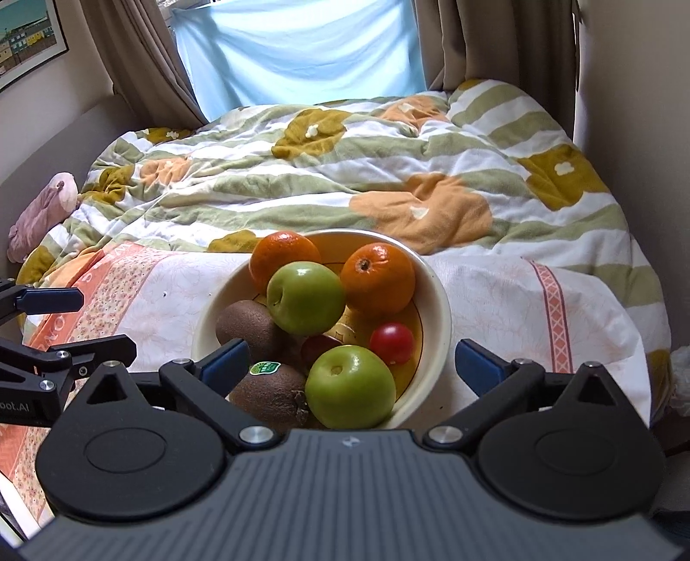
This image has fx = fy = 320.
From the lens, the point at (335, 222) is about 629 millimeters away.
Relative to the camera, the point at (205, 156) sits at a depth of 994 millimeters.
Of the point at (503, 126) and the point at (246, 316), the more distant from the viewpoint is the point at (503, 126).
